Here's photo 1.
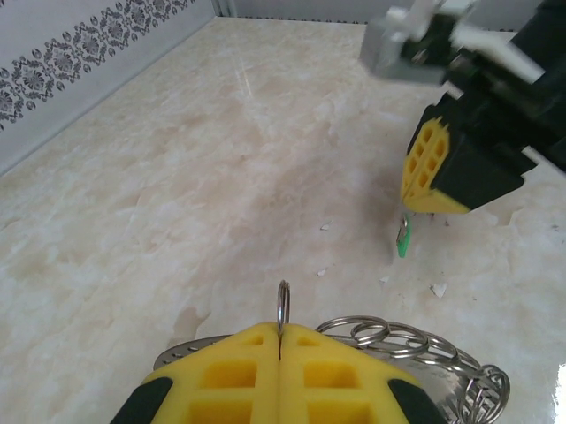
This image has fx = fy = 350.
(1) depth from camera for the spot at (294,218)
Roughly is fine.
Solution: 36 cm
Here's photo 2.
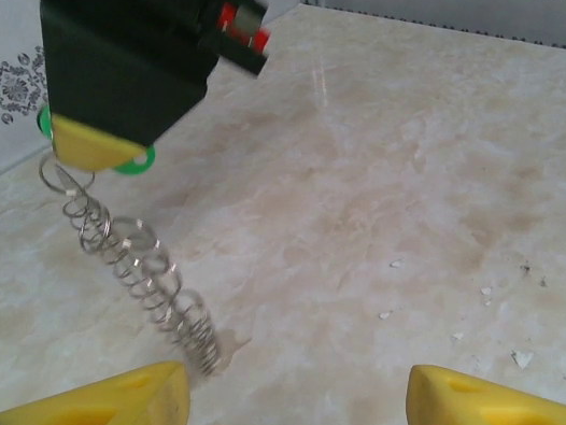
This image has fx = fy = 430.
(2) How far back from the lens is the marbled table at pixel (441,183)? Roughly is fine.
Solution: 42 cm
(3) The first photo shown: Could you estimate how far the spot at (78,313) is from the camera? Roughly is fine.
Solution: 33 cm
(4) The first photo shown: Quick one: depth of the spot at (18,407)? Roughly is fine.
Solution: 29 cm
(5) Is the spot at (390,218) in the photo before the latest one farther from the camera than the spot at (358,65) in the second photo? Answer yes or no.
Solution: no
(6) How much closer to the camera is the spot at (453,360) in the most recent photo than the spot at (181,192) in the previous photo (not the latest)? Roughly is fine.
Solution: 13 cm
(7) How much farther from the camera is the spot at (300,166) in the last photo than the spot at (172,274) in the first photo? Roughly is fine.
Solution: 13 cm
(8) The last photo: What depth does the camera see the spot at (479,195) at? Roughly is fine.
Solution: 40 cm
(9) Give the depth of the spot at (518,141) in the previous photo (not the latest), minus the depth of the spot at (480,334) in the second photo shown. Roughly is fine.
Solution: -10 cm
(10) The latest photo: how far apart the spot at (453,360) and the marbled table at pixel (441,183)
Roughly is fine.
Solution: 19 cm
